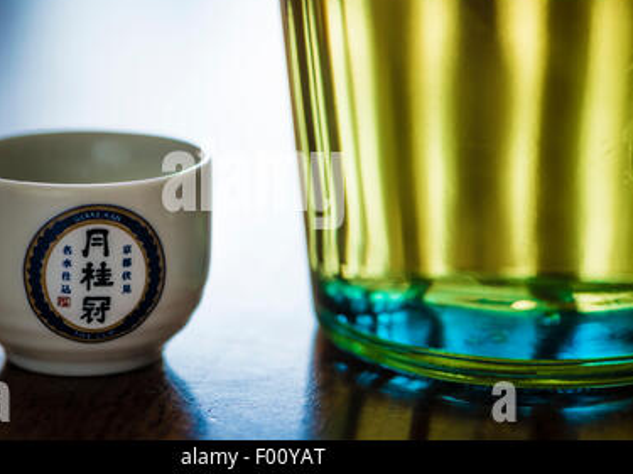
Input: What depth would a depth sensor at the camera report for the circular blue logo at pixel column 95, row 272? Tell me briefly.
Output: Around 40.2cm.
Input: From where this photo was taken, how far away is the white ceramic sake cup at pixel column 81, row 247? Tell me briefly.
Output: Looks like 40.1cm.
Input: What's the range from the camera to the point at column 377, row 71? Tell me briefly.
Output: 40.2cm, roughly.
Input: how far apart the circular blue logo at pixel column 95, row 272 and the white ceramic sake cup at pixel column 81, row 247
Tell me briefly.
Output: About 0.6cm.
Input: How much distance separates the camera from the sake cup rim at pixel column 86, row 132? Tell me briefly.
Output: Depth: 43.7cm.
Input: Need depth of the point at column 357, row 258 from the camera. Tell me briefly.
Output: 41.7cm from the camera.
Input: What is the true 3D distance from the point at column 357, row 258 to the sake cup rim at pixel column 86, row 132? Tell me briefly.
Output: Roughly 6.5cm in a straight line.
